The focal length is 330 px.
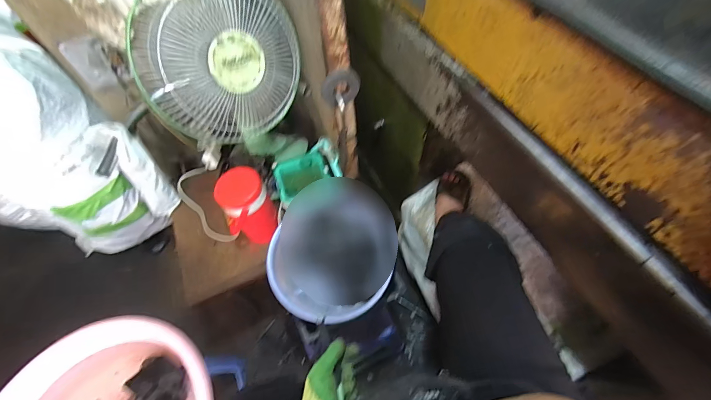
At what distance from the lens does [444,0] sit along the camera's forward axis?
56.2 cm

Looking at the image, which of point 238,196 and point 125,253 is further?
point 125,253

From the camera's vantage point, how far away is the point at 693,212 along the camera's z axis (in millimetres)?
335

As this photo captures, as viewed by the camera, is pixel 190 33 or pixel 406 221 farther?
pixel 406 221

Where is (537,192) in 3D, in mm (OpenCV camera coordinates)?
(279, -11, 500)

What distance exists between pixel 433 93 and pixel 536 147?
10.29 inches

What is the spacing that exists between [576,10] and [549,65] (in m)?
0.066

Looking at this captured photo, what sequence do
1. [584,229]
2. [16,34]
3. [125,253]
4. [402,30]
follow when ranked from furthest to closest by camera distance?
[125,253], [16,34], [402,30], [584,229]

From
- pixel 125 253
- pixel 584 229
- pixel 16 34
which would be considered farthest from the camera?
pixel 125 253

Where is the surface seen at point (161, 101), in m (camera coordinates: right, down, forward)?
(-0.397, -0.200, 0.667)

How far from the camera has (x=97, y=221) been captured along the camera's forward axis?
1.115 metres

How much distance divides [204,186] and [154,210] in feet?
0.485

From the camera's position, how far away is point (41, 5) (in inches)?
31.23

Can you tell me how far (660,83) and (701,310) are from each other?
24.6 centimetres

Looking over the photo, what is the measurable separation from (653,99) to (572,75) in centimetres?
9.4

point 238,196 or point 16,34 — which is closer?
point 238,196

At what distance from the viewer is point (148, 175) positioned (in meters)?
0.860

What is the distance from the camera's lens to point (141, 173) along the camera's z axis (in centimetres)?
85.0

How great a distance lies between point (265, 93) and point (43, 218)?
1028mm

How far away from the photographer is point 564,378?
44.8 centimetres

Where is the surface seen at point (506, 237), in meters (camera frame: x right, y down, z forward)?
(0.384, 0.095, 0.830)

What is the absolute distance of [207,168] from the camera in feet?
3.362

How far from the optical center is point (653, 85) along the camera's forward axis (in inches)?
12.93
